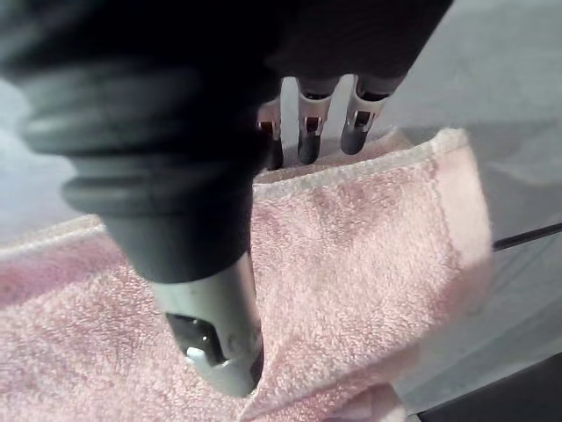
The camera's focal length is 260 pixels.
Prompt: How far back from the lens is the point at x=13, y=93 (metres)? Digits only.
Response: 0.141

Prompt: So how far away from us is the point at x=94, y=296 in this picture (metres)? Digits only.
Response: 0.160

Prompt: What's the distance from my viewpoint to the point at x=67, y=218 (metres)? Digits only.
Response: 0.161

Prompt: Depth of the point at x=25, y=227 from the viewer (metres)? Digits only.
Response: 0.158

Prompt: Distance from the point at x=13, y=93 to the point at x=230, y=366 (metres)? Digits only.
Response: 0.182

